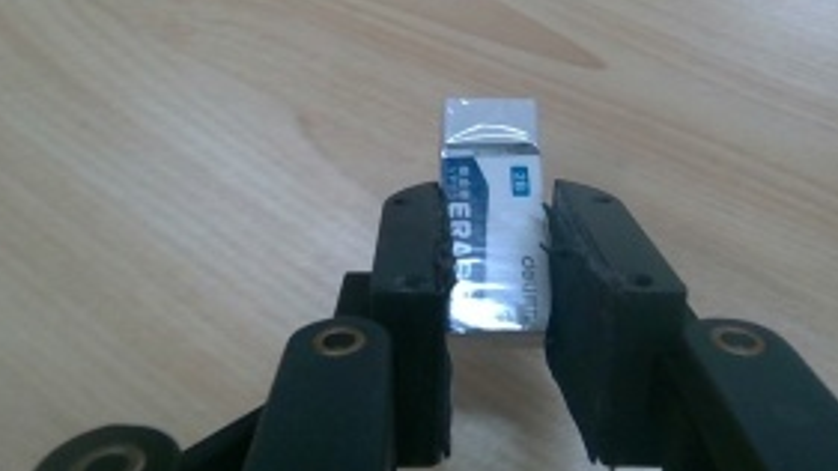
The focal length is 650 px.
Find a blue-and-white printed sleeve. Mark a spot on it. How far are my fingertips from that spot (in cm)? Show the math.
Where the fingertips would meet: pixel (491, 236), depth ≈ 11.2 cm
Blue-and-white printed sleeve: pixel (487, 225), depth ≈ 9.2 cm
Ahead = object depth - fingertip depth = 9.2 - 11.2 = -2.0 cm
Right of the fingertips ≈ -0.2 cm
Down from the fingertips ≈ -0.3 cm
Total distance = √(ahead² + right² + down²) = √((-2.0)² + (-0.2)² + (-0.3)²) = 2.0 cm
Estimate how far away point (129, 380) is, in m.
0.129
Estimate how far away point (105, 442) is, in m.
0.058
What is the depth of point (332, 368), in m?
0.066
